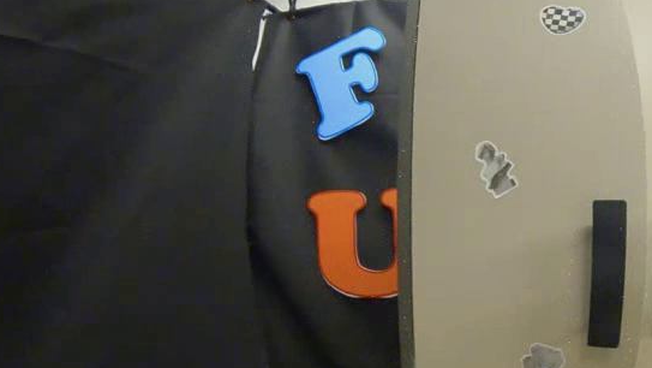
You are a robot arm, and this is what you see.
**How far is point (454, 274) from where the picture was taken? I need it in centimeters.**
37.7 cm

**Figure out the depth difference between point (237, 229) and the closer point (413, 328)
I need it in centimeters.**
65.3 cm

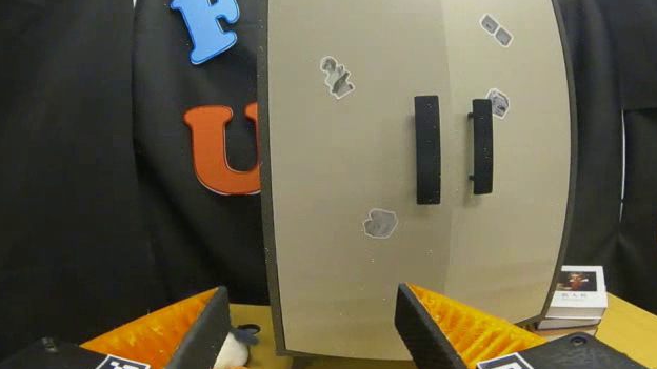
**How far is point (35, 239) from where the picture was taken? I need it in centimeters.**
59.9 cm

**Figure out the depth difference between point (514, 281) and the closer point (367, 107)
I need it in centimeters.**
6.5 cm

